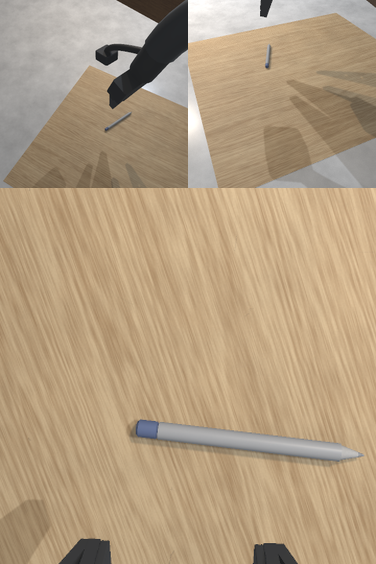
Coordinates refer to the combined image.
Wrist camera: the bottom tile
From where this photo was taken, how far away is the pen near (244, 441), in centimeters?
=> 20.3 cm.
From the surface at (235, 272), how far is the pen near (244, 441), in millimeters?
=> 71 mm.
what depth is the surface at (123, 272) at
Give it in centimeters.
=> 20.4 cm.
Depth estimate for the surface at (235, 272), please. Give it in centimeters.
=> 19.9 cm.
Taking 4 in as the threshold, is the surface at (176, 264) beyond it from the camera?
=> Yes.
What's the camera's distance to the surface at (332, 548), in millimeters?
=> 215 mm.
